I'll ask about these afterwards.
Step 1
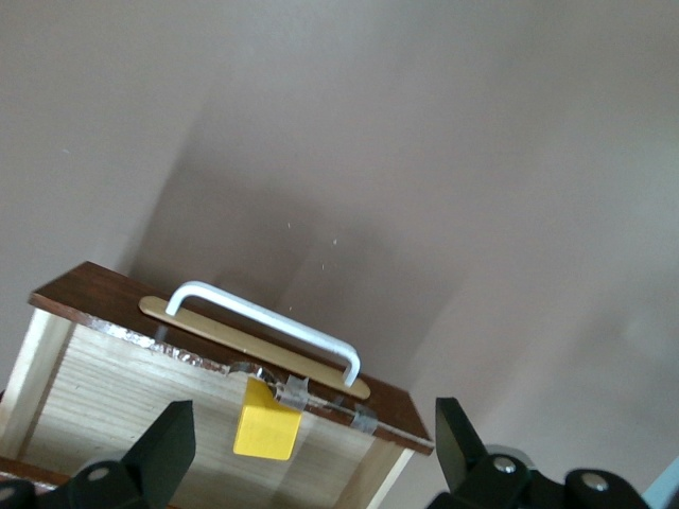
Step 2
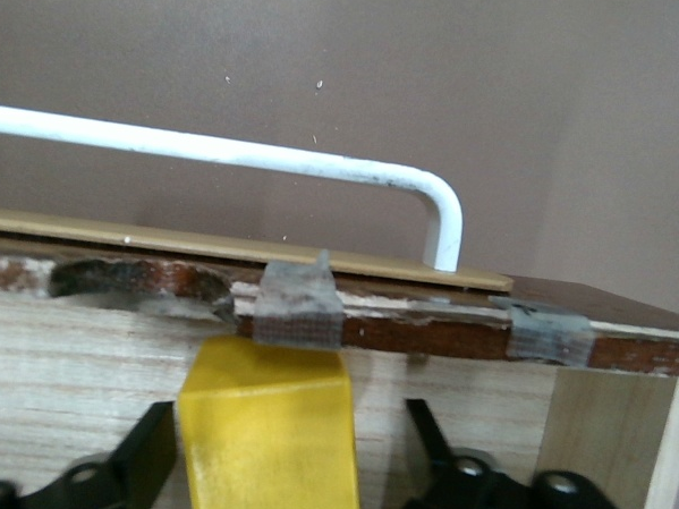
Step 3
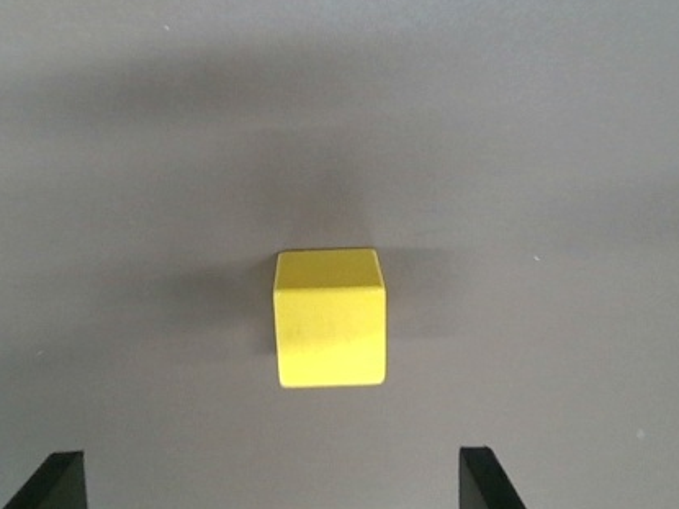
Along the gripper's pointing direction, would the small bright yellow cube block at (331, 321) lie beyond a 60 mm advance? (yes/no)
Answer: Yes
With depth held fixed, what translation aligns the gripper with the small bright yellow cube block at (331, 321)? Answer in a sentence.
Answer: The move is 19 mm to the right and 5 mm up.
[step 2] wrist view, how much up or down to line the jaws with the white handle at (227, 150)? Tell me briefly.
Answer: Roughly 93 mm up.
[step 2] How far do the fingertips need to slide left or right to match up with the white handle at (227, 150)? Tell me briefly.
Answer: About 16 mm to the left, I think.
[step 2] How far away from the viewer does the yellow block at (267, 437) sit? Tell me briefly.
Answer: Depth: 118 mm.
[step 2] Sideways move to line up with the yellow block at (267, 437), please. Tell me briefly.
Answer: Looks like 3 mm to the left.
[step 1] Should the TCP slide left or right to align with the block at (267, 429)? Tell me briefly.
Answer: Going by the photo, left.
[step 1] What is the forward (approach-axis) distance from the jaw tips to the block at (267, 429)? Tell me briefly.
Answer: The block at (267, 429): 160 mm.
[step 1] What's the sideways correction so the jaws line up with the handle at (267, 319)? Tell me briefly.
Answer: Should be 47 mm to the left.
